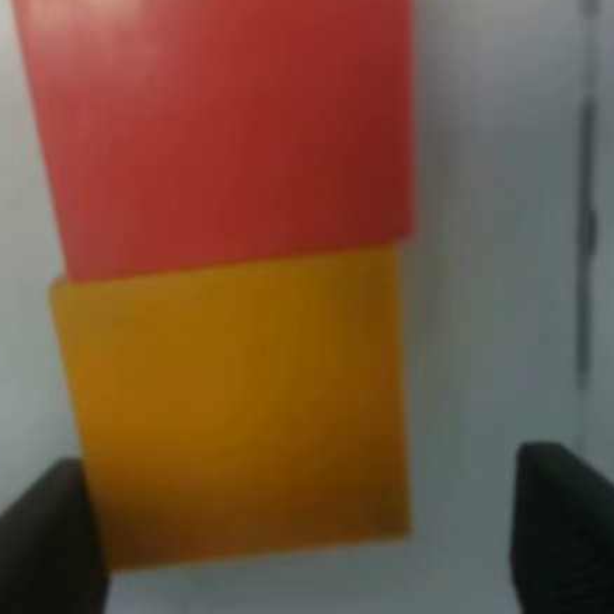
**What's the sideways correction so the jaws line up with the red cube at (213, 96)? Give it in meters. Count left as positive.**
0.009

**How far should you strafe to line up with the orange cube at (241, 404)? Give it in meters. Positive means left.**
0.006

